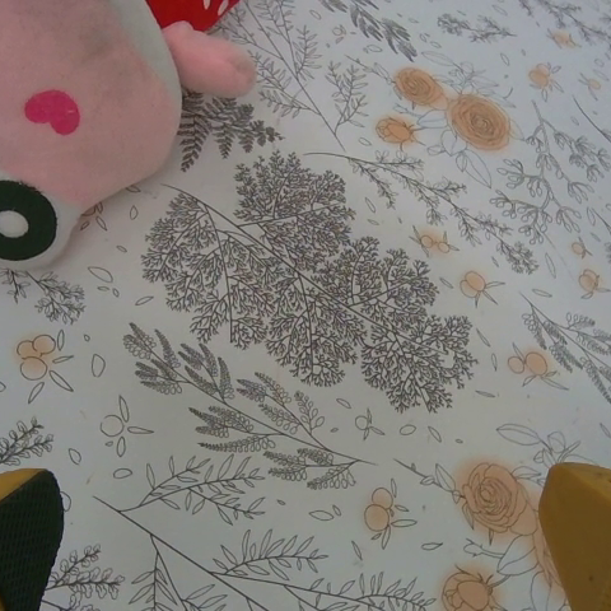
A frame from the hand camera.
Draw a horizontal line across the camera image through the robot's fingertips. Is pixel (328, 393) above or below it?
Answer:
above
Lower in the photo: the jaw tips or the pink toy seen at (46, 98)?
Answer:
the jaw tips
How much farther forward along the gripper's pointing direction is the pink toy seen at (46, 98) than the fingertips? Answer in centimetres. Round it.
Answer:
10
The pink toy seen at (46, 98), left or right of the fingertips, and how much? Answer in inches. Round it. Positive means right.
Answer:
-3
